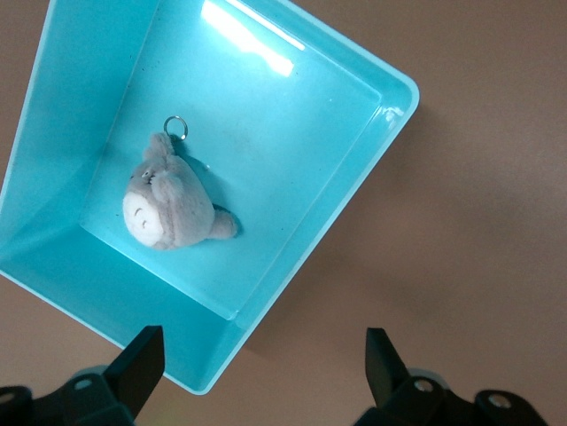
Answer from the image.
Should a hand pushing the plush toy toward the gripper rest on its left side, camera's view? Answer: Yes
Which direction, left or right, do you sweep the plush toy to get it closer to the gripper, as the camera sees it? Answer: Right
